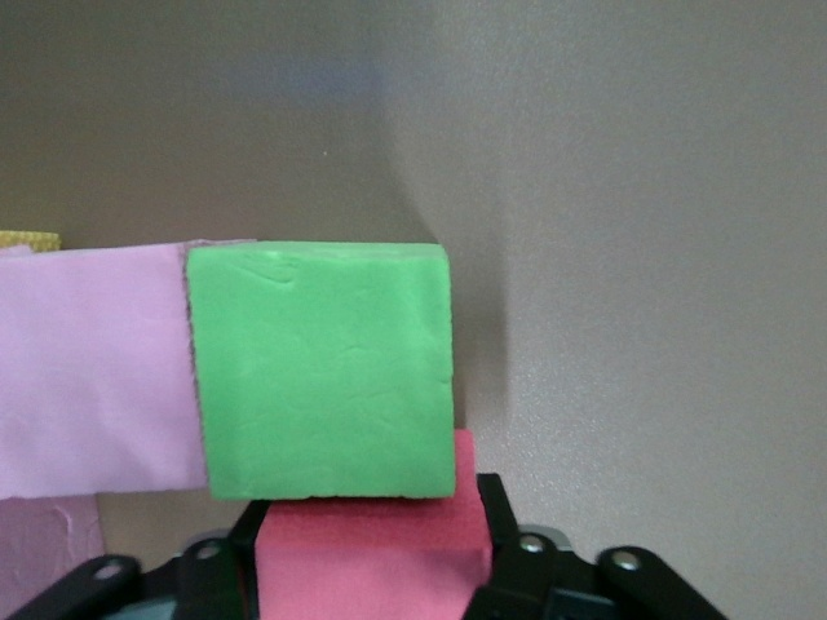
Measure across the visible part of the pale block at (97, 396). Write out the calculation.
Actual size ≈ 5.8 cm
Edges: (90, 250), (103, 492)
Size in the image = √((103 - 90)² + (492 - 250)²) = 242 px
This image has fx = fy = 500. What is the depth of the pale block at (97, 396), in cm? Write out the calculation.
Distance from the camera = focal length · actual size / size in the image = 500 · 5.8 / 242 = 12.0 cm
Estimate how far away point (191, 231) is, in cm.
17.2
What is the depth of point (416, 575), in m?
0.121
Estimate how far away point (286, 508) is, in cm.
12.9
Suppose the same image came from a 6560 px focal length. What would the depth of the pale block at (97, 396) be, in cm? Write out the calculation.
Distance from the camera = focal length · actual size / size in the image = 6560 · 5.8 / 242 = 157.2 cm
